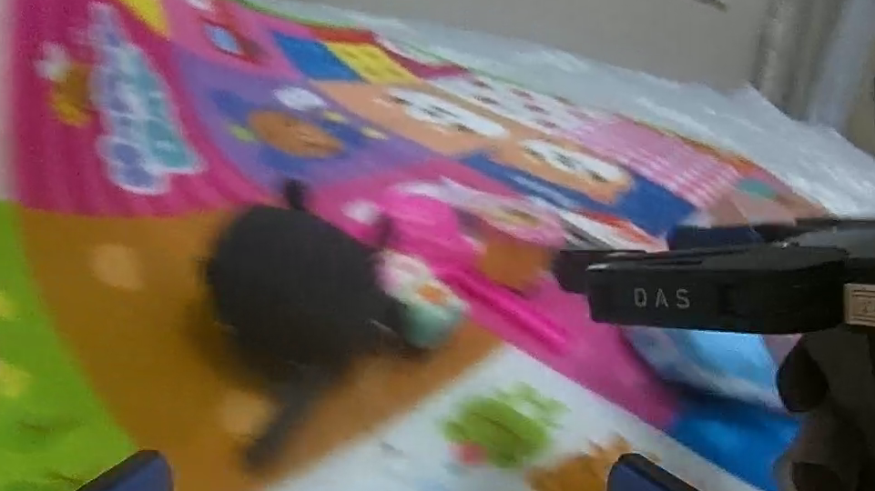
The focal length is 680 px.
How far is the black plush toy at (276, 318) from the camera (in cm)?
29.8
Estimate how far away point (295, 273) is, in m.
0.28
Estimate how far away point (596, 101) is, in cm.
97.8
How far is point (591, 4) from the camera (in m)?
2.11
